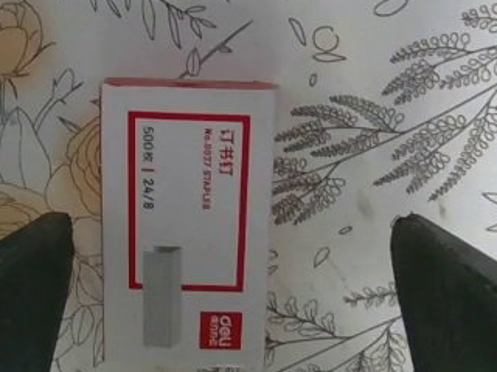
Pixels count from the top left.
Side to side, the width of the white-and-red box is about 3.8 cm.
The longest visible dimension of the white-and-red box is 7.0 cm.
